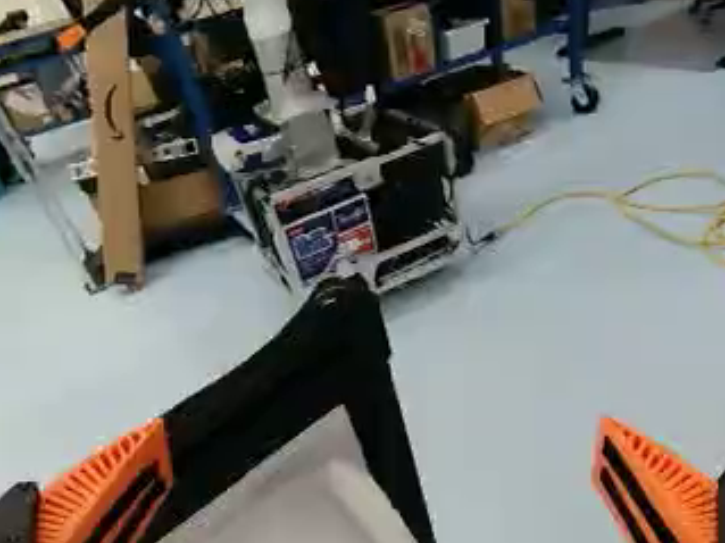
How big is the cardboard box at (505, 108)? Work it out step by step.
Actual size ~ 25.2 cm
Edges: (499, 84), (513, 139)
Size in pixels = sqrt((513 - 499)**2 + (139 - 84)**2) = 57 px
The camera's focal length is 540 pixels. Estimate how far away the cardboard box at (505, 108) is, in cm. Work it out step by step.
Depth = focal length * actual size / size in pixels = 540 * 25.2 / 57 = 238.7 cm
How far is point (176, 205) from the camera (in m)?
2.177
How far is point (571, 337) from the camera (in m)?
1.404
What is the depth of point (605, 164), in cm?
213.5
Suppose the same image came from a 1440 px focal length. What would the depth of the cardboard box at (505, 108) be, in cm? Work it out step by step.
Depth = focal length * actual size / size in pixels = 1440 * 25.2 / 57 = 636.6 cm
